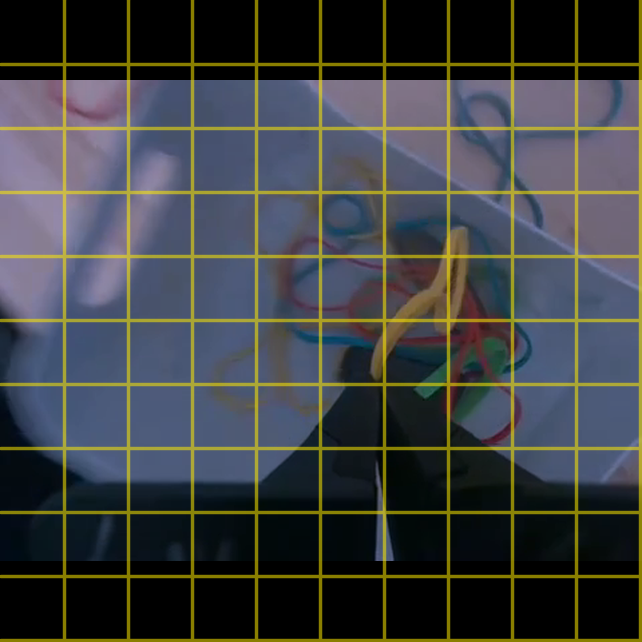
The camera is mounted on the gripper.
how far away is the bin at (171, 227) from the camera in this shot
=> Roughly 0.21 m from the viewpoint.
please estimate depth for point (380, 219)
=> 0.19 m from the camera.
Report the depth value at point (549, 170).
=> Approximately 0.18 m.
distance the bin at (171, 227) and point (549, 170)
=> Close to 0.17 m.
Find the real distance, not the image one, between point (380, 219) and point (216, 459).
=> Somewhere around 0.14 m.
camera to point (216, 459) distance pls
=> I'd say 0.22 m.
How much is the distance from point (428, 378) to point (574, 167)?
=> They're about 0.11 m apart.
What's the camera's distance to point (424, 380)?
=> Estimated at 0.17 m.
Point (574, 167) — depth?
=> Around 0.18 m.
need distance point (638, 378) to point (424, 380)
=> Straight line: 0.10 m.
